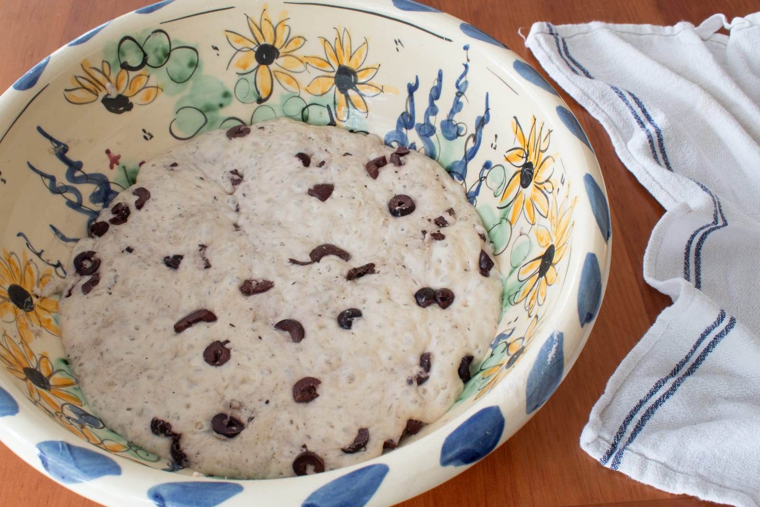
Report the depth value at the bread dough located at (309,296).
Roughly 0.515 metres

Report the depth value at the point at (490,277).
Roughly 0.520 metres

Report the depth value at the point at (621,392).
Roughly 0.505 metres

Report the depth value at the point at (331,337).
Roughly 0.502 metres

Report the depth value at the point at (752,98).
Roughly 0.636 metres

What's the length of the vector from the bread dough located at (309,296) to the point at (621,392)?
Roughly 0.178 metres

